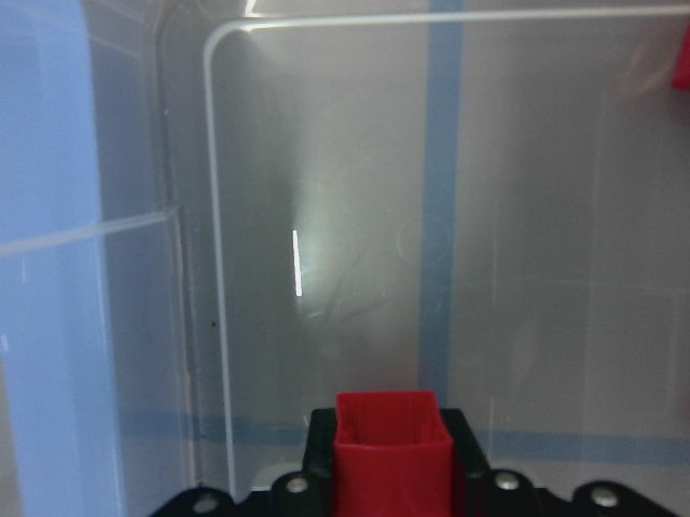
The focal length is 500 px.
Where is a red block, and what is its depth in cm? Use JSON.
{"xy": [396, 474], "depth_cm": 12.2}
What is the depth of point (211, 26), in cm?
15.0
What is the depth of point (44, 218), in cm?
12.4
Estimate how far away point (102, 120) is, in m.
0.132
